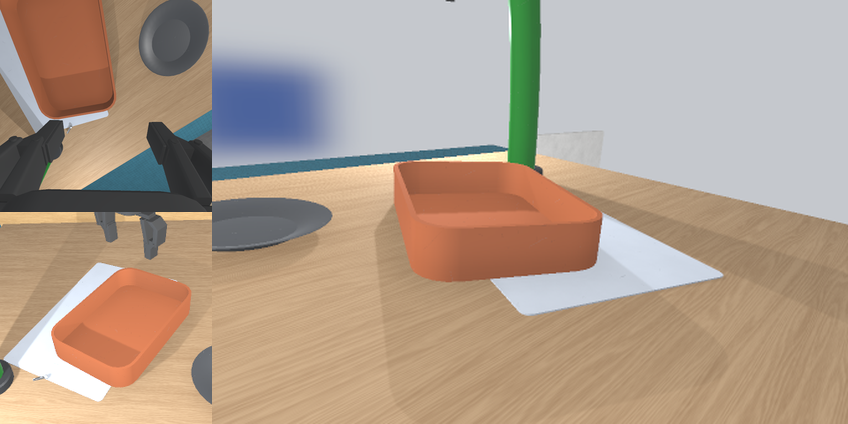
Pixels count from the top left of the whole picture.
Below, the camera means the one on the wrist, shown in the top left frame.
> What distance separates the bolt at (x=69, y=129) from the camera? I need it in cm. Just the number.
42.6
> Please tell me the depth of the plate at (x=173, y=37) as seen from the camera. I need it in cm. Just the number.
33.8
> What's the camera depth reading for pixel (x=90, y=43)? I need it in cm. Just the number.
34.0
